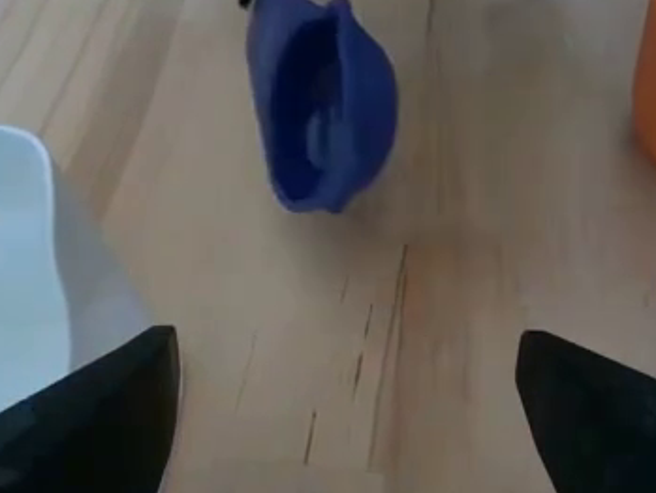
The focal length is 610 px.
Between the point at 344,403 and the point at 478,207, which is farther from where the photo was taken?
the point at 478,207

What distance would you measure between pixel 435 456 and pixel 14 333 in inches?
5.24

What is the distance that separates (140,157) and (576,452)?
0.186 metres

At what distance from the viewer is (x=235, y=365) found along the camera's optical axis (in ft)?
0.562

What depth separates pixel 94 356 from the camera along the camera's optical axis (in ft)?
0.408

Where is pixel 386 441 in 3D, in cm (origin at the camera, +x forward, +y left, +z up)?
(15.1, -1.4, -4.9)

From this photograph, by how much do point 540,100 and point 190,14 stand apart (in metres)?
0.162

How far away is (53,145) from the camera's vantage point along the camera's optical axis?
0.243 metres

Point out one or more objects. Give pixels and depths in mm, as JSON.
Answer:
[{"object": "dark blue measuring cup", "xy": [322, 93], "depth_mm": 163}]

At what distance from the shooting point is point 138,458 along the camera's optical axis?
0.083 metres

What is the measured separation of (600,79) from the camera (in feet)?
0.666

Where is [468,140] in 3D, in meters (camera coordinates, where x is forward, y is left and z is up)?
(0.200, -0.046, 0.034)

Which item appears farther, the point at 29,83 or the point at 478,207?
the point at 29,83

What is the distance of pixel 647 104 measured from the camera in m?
0.167

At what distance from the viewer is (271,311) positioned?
179 mm

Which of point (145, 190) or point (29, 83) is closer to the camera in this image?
point (145, 190)

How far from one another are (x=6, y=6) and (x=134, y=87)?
0.127 metres

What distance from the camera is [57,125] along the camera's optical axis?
25.0 cm
